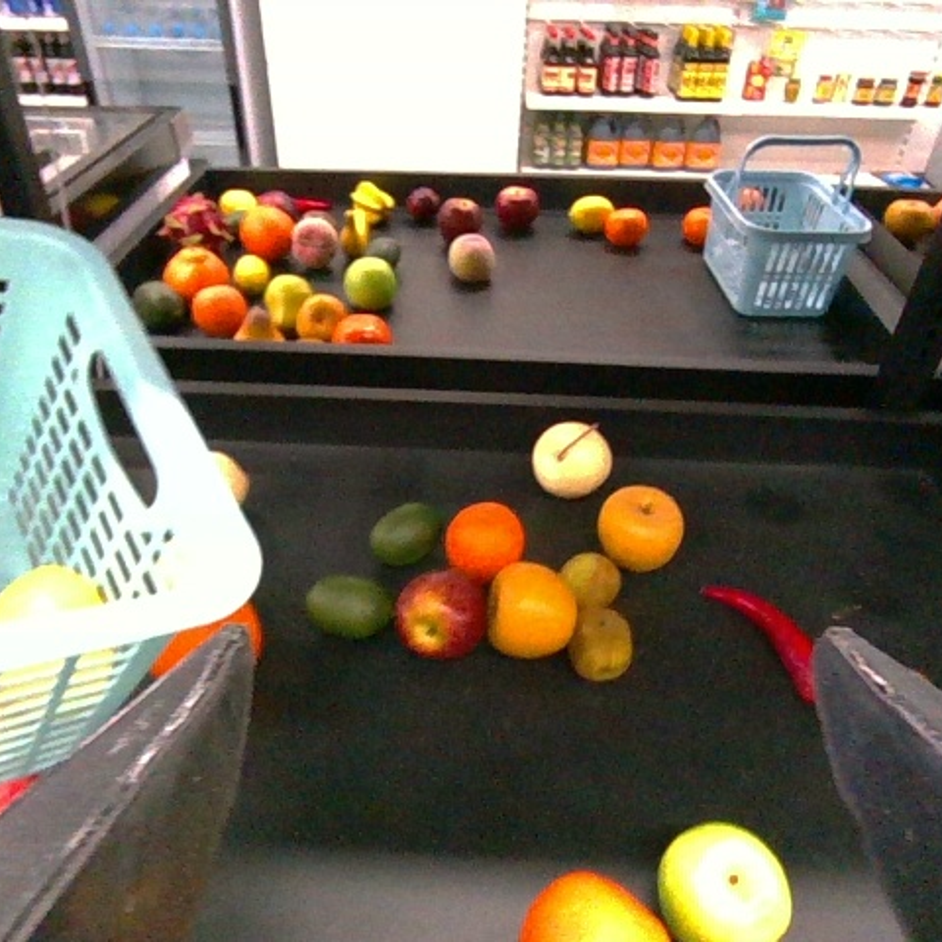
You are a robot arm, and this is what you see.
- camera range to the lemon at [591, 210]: 158.3 centimeters
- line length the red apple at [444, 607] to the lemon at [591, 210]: 116.0 centimeters
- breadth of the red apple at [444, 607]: 7.8 centimeters
